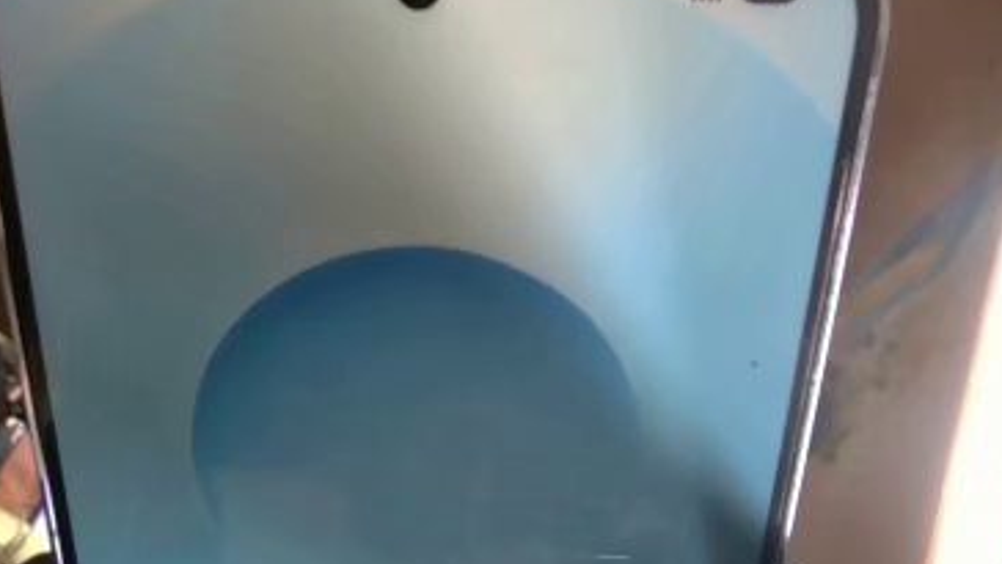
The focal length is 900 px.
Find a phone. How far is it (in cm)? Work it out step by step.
Location: (425, 158)
Opposite edges: (23, 343), (824, 343)
Size in pixels = 824 - 23 = 801 px
True size ~ 7.1 cm
Depth = focal length * true size / size in pixels = 900 * 7.1 / 801 = 8.0 cm
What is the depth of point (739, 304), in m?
0.078
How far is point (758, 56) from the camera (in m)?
0.070
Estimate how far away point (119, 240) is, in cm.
7.5
